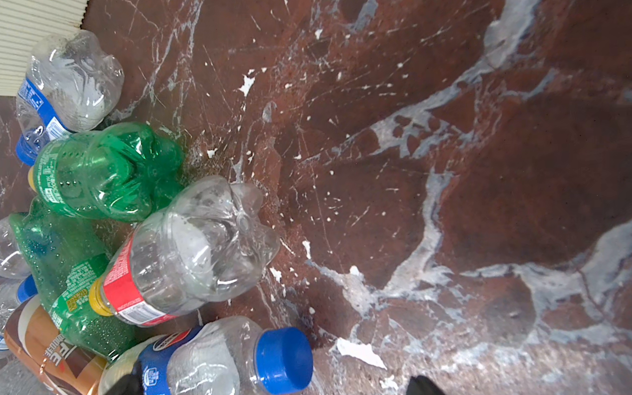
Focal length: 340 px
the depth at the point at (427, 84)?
16.0 cm
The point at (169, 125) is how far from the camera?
23.8 cm
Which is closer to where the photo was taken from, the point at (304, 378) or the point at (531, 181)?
The point at (531, 181)
